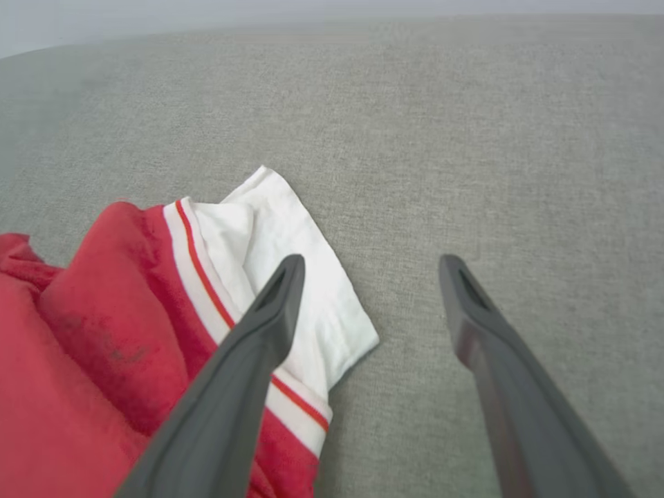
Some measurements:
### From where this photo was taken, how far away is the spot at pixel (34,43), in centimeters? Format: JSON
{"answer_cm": 67.7}

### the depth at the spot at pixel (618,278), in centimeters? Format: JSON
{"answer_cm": 15.2}

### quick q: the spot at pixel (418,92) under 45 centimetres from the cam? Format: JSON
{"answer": true}

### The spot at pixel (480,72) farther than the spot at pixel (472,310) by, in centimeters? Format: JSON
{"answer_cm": 15.5}

